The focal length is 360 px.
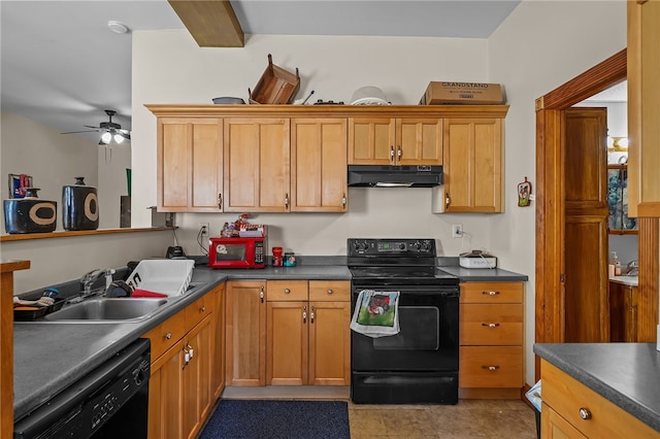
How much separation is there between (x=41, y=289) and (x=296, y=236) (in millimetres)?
1825

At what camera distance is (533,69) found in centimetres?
252

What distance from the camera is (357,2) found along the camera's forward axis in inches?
106

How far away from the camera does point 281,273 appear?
2.64 metres

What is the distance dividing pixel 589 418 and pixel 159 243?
2.89 metres

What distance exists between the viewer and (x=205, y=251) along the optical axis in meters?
3.15

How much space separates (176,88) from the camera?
3154 mm

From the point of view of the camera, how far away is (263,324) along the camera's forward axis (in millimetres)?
2545

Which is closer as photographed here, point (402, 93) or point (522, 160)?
point (522, 160)

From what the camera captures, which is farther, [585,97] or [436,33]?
[436,33]

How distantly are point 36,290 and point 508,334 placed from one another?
2833mm

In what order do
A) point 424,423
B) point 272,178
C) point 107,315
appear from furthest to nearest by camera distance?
point 272,178, point 424,423, point 107,315

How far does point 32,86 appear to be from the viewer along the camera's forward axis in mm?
4293

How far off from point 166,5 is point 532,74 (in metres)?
2.76

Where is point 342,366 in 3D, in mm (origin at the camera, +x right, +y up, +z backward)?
(91, -1039, -2549)

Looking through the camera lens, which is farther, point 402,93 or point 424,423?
point 402,93

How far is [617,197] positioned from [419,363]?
253cm

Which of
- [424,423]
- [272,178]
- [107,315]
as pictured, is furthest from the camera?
[272,178]

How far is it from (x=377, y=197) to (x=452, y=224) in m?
0.70

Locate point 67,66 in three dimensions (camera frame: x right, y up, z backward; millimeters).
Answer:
(-2754, 1607, -3781)

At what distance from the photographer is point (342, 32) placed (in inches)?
123

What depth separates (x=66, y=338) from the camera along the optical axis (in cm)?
124

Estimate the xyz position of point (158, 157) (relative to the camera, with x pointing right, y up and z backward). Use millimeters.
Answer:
(-1345, 489, -2822)
